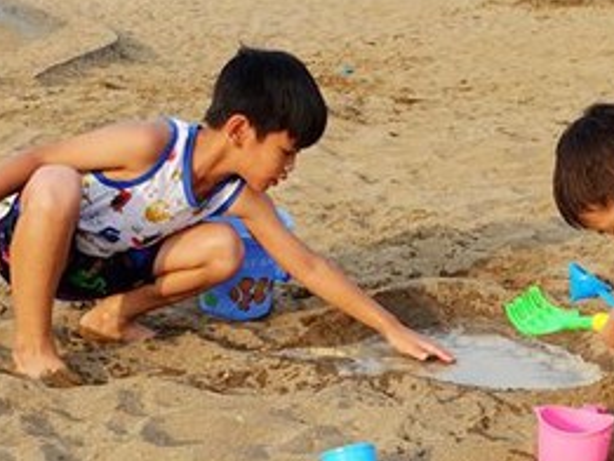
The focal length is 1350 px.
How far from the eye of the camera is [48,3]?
14.2 m

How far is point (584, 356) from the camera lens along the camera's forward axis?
13.9 feet

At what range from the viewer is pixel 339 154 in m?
7.14

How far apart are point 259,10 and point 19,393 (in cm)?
1176

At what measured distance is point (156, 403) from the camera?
11.8ft

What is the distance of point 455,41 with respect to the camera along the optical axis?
12.1m

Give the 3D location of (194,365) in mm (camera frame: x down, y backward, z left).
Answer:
(405, -4017, 338)

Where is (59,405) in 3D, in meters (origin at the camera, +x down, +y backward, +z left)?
(0.47, -3.57, 0.66)

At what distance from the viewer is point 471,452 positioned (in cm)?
330

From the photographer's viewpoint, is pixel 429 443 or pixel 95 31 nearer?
pixel 429 443

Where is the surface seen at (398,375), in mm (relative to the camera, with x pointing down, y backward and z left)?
(419, -3883, -266)

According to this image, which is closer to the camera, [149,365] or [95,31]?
[149,365]

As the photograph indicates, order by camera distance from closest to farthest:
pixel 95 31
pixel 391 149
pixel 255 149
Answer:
1. pixel 255 149
2. pixel 391 149
3. pixel 95 31

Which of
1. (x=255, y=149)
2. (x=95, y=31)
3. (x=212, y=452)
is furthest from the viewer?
(x=95, y=31)

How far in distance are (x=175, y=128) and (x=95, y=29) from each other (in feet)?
24.2

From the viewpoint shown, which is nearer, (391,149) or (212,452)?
(212,452)

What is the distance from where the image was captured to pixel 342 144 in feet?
24.2

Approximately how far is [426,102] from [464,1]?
7872mm

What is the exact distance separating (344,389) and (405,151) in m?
3.64

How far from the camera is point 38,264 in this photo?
3.83 meters

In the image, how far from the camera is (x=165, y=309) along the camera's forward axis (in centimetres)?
463

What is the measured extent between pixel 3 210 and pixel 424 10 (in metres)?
11.3

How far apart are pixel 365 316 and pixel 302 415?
1.81 feet
